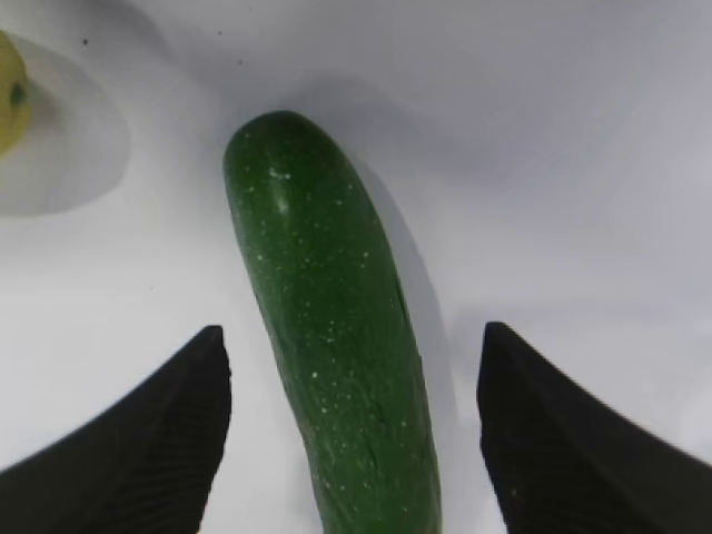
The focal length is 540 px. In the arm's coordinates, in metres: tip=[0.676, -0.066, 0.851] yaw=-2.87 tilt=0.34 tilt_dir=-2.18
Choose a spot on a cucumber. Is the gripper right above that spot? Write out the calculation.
Cucumber: pixel (334, 323)
Going straight down, the gripper lands at: (328, 324)
Offset right in the image ≈ 0.001 m
Offset up in the image ≈ 0.000 m
Image right, in the arm's axes = (cos(yaw), sin(yaw)) = (cos(-2.87), sin(-2.87)) = (-0.963, -0.268)
Image up, in the arm's axes = (-sin(yaw), cos(yaw)) = (0.268, -0.963)
Move = offset right × image right + offset up × image up = 0.001 × (-0.963, -0.268) + 0.000 × (0.268, -0.963) = (-0.001, 0.000) m
New position = tip + move = (0.676, -0.066) + (-0.001, 0.000) = (0.675, -0.066) m
Distance to move = √((-0.001)² + 0.000²) = 0.001 m
Lined up (within 0.02 m)? 0.001 < 0.02, so yes
